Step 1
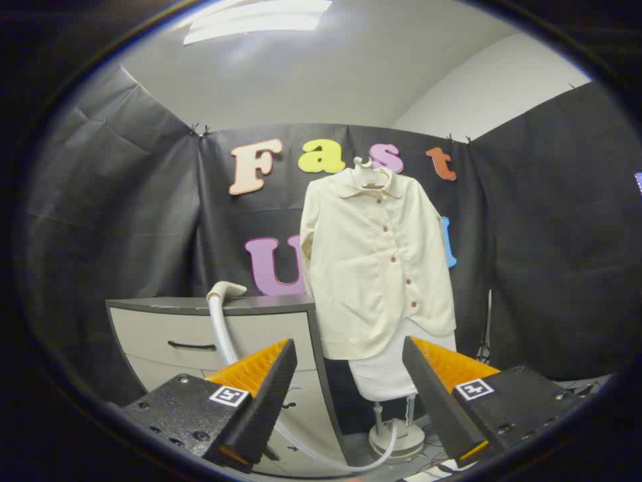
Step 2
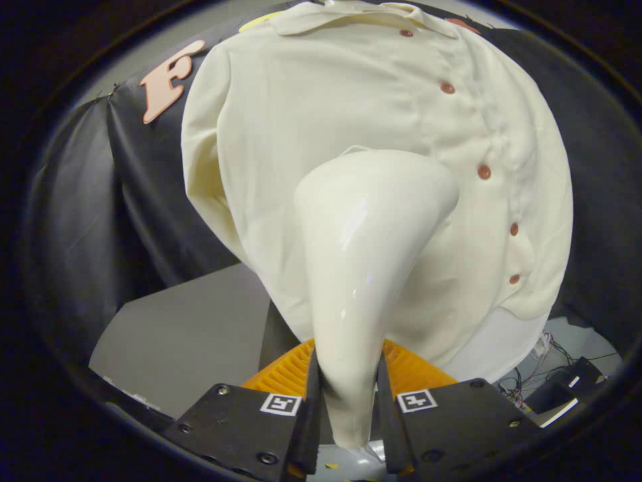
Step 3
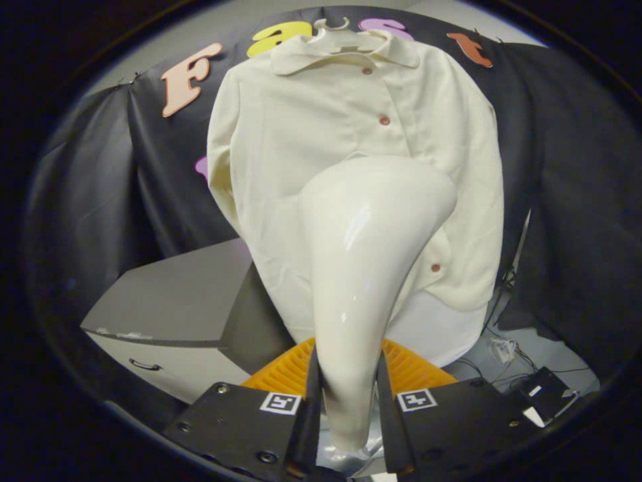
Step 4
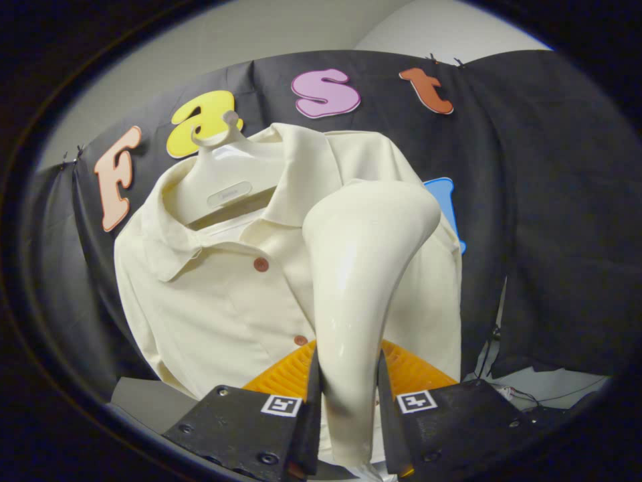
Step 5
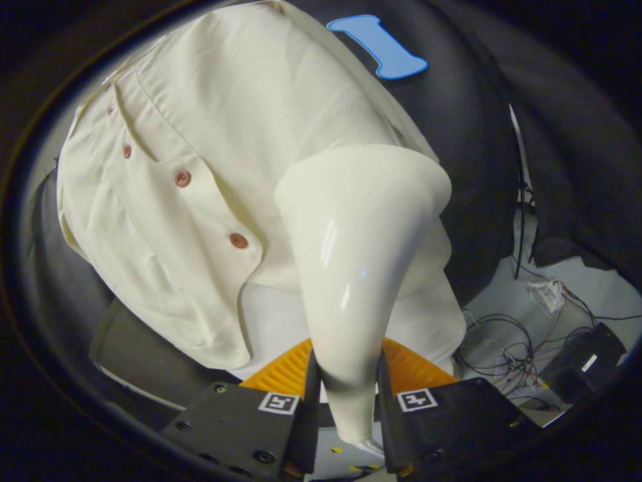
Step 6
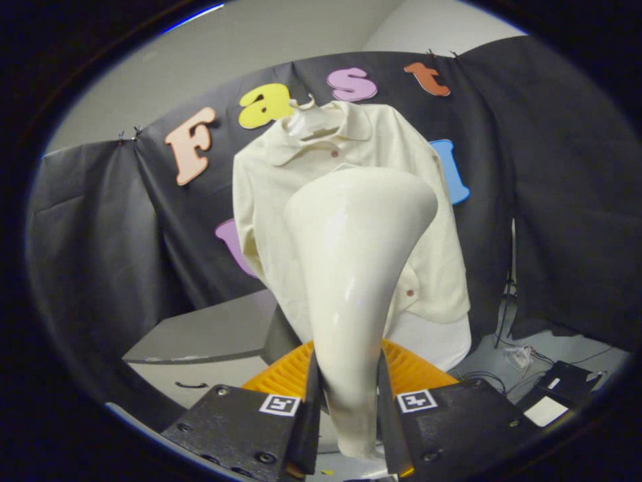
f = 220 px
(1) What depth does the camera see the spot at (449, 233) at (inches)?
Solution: About 15.4 in.
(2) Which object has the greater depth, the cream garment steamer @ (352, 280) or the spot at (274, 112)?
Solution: It would be the spot at (274, 112).
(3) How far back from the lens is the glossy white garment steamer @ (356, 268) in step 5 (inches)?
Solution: Close to 3.8 in.
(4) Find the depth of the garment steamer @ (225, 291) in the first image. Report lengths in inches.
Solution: About 16.1 in from the camera.
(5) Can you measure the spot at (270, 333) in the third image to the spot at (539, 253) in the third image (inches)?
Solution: It comes to 45.5 in.
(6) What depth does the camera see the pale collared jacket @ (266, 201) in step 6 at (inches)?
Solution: The pale collared jacket @ (266, 201) in step 6 sits about 14.1 in away.
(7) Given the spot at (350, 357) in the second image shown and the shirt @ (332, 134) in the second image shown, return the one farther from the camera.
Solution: The shirt @ (332, 134) in the second image shown is further.
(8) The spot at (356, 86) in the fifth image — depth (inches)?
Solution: 5.7 in, roughly.
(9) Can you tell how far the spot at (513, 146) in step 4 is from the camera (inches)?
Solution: Depth: 19.9 in.
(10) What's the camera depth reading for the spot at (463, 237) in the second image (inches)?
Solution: Approximately 6.8 in.
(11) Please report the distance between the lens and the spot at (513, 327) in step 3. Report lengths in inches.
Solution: Looks like 33.2 in.
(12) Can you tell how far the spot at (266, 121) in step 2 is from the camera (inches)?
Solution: The depth is 5.9 in.
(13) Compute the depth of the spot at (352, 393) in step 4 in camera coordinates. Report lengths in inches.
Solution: I'd estimate 3.7 in.
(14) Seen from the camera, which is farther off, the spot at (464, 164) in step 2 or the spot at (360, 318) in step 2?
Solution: The spot at (464, 164) in step 2 is further.
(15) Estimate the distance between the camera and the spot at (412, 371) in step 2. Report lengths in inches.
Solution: About 3.1 in from the camera.
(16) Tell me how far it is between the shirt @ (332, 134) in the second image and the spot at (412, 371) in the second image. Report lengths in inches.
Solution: Looks like 7.2 in.
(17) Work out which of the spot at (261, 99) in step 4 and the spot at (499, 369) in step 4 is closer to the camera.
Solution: Pretty sure it's the spot at (261, 99) in step 4.
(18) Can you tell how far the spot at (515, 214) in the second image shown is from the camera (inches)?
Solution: 6.4 in.
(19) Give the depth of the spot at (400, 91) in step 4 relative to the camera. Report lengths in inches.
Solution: The depth is 20.0 in.
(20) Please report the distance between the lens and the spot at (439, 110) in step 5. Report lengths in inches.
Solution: Looks like 16.6 in.
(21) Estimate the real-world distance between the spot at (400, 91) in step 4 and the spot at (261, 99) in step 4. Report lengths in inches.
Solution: Close to 16.9 in.
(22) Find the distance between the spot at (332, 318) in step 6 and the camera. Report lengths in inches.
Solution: It's 4.0 in away.
